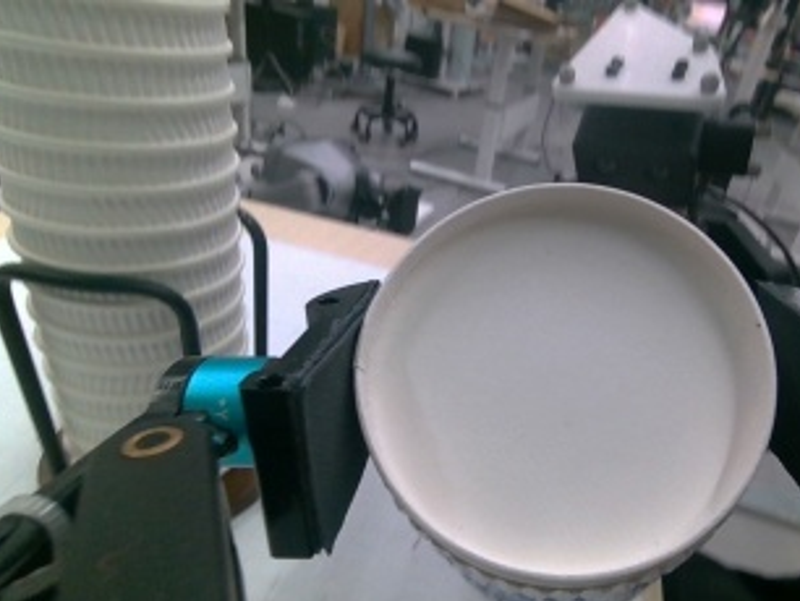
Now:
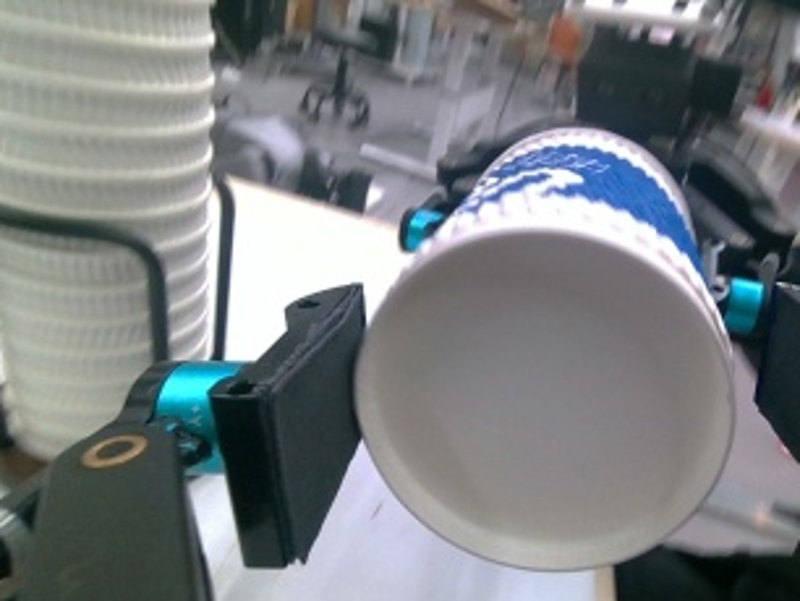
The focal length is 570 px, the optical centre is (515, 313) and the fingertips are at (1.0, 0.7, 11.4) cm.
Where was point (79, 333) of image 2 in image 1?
[122, 380]
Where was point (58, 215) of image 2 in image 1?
[94, 272]
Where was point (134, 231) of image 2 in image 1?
[165, 282]
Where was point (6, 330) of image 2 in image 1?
[58, 381]
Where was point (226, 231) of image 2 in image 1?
[259, 268]
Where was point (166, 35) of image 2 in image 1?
[183, 92]
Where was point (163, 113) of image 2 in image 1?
[186, 167]
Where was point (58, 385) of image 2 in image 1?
[107, 429]
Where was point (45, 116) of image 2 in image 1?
[76, 180]
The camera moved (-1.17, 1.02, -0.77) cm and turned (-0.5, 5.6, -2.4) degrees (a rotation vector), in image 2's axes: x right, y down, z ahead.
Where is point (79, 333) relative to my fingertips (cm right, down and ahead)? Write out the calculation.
Match in image 1: (122, 380)
Lens distortion: small
Corrected for the turn = (122, 380) rotated by (0.5, -5.6, 2.4) degrees = (31, 361)
Parallax in x = 31 - 79 = -48 px
Pixels from centre = 31 - 515 = -484 px
Depth = (focal length · move right - pixels from centre · move ahead) / parallax = (570 · (-1.17) - (-484) · (-0.77)) / (-48) = (-666.9 - 372.68) / (-48) = -1039.58 / (-48) = 21.7 cm
Right of the camera ≈ -16.8 cm
Down from the camera ≈ 0.8 cm
From the fingertips = (right, down, depth) - fingertips = (-16.8, 0.8, 21.7) - (1.0, 0.7, 11.4) = (-17.8, 0.1, 10.3) cm
Between the fingers? no
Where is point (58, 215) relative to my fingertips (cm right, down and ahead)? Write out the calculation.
Match in image 1: (94, 272)
Lens distortion: small
Corrected for the turn = (94, 272) rotated by (0.5, -5.6, 2.4) degrees = (3, 243)
Parallax in x = 3 - 58 = -55 px
Pixels from centre = 3 - 515 = -512 px
Depth = (focal length · move right - pixels from centre · move ahead) / parallax = (570 · (-1.17) - (-512) · (-0.77)) / (-55) = (-666.9 - 394.24) / (-55) = -1061.14 / (-55) = 19.3 cm
Right of the camera ≈ -15.7 cm
Down from the camera ≈ -3.3 cm
From the fingertips = (right, down, depth) - fingertips = (-15.7, -3.3, 19.3) - (1.0, 0.7, 11.4) = (-16.7, -4.0, 7.9) cm
Between the fingers? no
